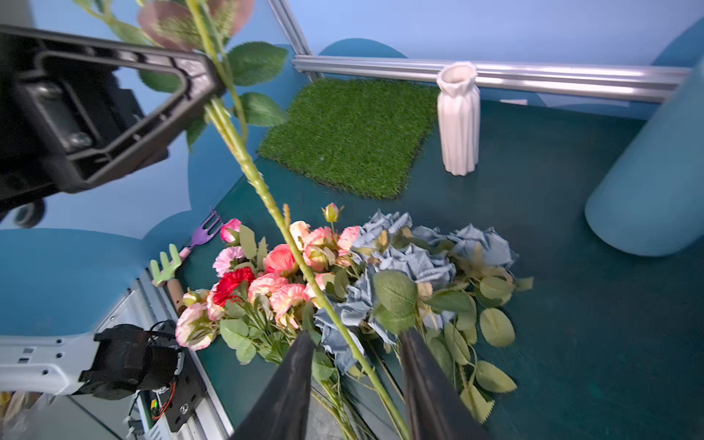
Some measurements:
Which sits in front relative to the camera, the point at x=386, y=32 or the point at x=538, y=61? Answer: point at x=538, y=61
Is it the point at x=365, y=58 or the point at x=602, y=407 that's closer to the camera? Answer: point at x=602, y=407
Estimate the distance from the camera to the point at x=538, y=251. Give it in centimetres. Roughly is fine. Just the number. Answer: 35
